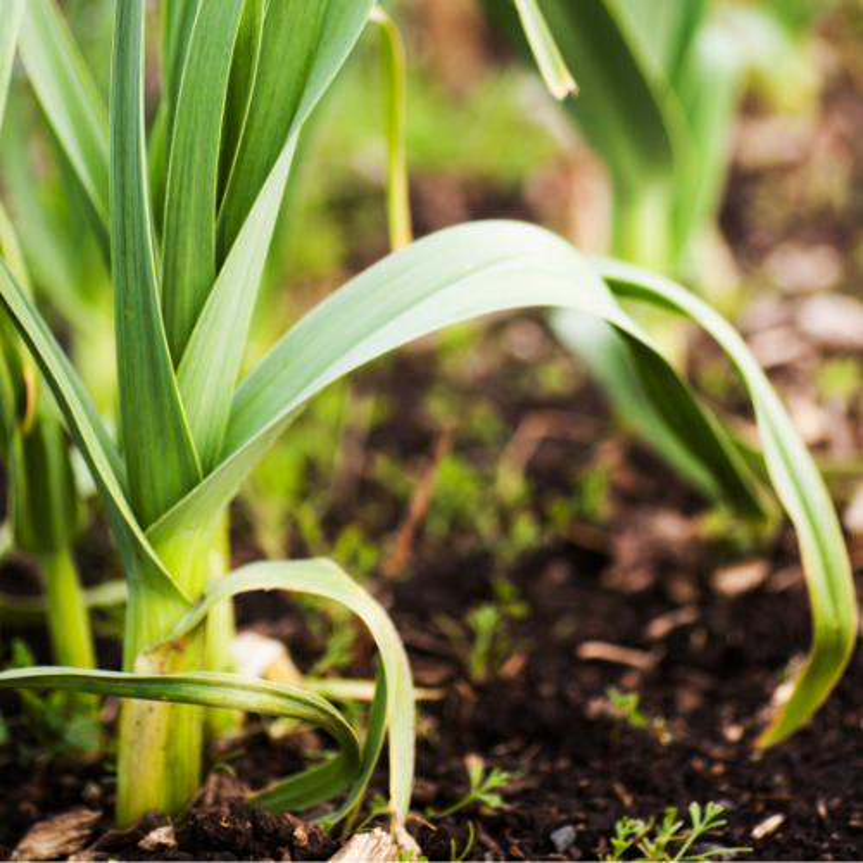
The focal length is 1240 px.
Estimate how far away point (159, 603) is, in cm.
40.6
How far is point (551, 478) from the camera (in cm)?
68.6
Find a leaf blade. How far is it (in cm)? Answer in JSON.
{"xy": [791, 496], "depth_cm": 42.1}
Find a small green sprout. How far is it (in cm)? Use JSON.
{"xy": [487, 630], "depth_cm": 53.5}
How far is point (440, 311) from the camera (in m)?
0.387
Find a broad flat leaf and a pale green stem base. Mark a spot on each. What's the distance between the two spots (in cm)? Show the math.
Broad flat leaf: at (484, 290), depth ≈ 39.1 cm
Pale green stem base: at (161, 744), depth ≈ 41.2 cm
Gap in the image plane ≈ 18.2 cm
Depth gap = 41.2 − 39.1 = 2.1 cm
Straight-line distance = √(gap in the image plane² + depth gap²) = √(18.2² + 2.1²) = 18.3 cm
